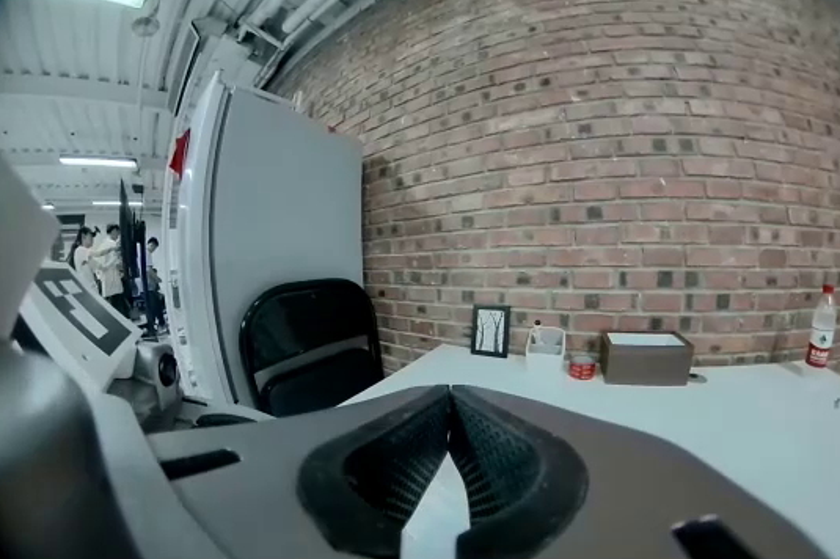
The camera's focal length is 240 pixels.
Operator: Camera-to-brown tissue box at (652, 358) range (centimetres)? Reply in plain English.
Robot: Along the camera's viewing axis, the brown tissue box at (652, 358) is 40.7 centimeters out.
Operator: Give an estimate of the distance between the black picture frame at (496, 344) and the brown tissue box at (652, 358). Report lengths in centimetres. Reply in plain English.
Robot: Between the black picture frame at (496, 344) and the brown tissue box at (652, 358), the distance is 39.6 centimeters.
